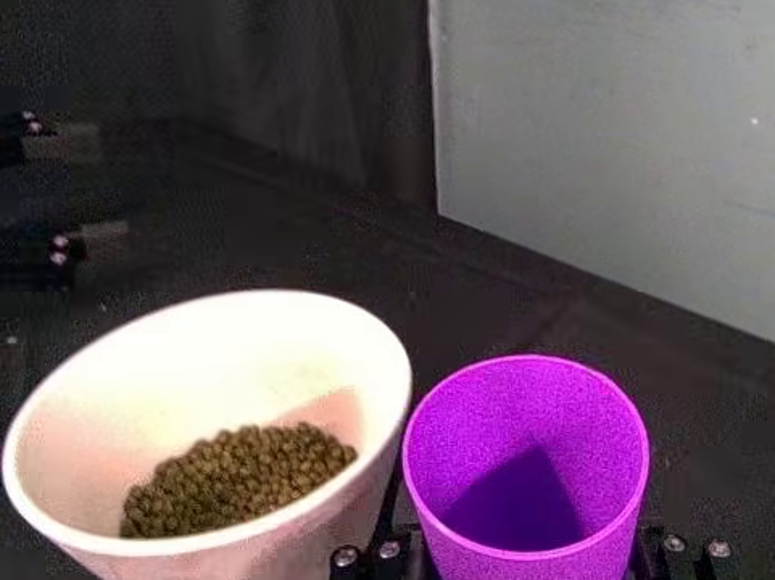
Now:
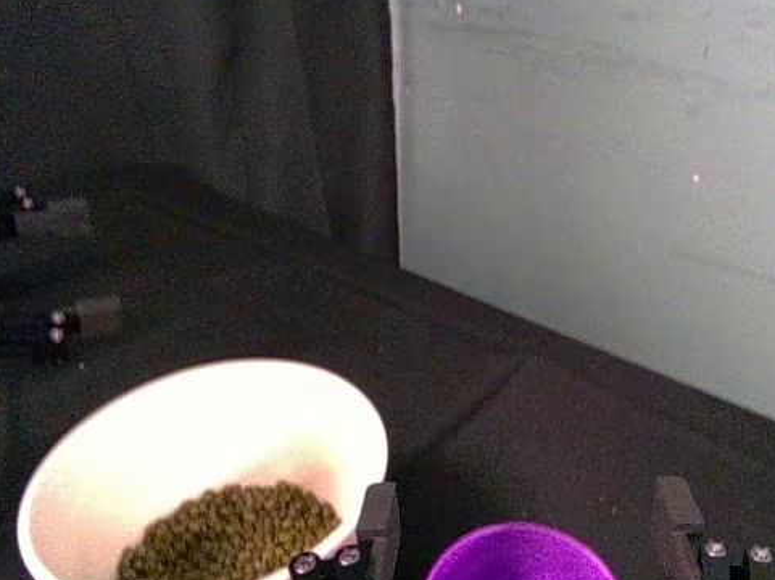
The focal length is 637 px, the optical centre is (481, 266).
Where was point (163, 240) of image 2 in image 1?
[191, 187]
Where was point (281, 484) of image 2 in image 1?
[301, 426]
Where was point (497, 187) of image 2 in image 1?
[538, 138]
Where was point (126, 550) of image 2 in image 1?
[133, 489]
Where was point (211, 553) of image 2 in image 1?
[224, 495]
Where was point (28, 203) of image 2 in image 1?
[35, 127]
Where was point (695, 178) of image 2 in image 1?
[753, 120]
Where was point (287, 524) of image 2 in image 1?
[306, 467]
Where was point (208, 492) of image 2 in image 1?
[223, 432]
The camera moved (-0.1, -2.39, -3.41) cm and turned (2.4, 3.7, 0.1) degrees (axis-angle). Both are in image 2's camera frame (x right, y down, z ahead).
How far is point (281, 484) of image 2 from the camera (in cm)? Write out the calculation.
In image 1: (301, 426)
Lens distortion: small
With the camera's turn undone = (301, 426) rotated by (-2.4, -3.7, -0.1) degrees = (254, 459)
Disparity in x = 254 - 281 = -27 px
Pixels from centre = 254 - 481 = -227 px
Depth = (focal length * move right - pixels from centre * move ahead) / disparity = (637 * (-0.1) - (-227) * (-3.41)) / (-27) = (-63.7 - 774.07) / (-27) = -837.77 / (-27) = 31.0 cm
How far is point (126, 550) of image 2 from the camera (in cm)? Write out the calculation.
In image 1: (133, 489)
Lens distortion: small
With the camera's turn undone = (133, 489) rotated by (-2.4, -3.7, -0.1) degrees = (72, 530)
Disparity in x = 72 - 126 = -54 px
Pixels from centre = 72 - 481 = -409 px
Depth = (focal length * move right - pixels from centre * move ahead) / disparity = (637 * (-0.1) - (-409) * (-3.41)) / (-54) = (-63.7 - 1394.69) / (-54) = -1458.39 / (-54) = 27.0 cm
